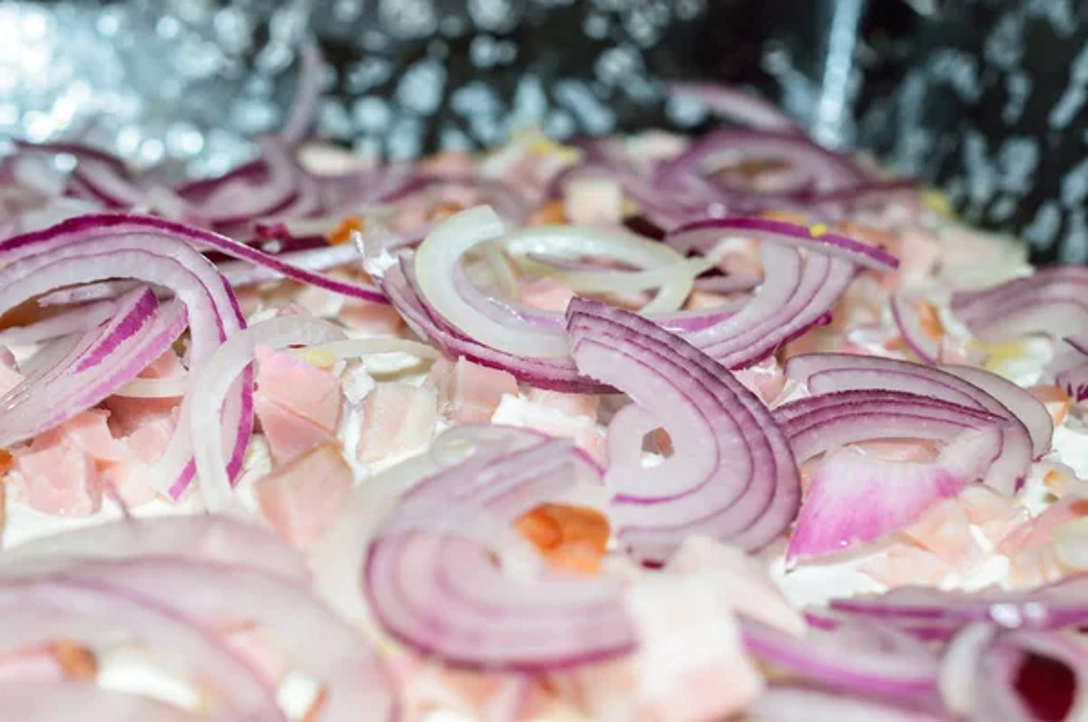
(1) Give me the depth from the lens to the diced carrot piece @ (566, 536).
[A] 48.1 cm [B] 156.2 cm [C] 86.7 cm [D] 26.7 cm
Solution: D
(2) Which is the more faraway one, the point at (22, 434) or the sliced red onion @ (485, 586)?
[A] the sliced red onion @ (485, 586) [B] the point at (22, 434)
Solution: B
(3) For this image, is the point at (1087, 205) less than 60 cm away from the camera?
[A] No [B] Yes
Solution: B
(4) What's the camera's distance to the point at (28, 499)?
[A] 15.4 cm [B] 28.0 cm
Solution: B
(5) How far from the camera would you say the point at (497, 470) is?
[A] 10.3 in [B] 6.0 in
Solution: A
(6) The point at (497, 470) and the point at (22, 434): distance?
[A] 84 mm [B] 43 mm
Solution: A
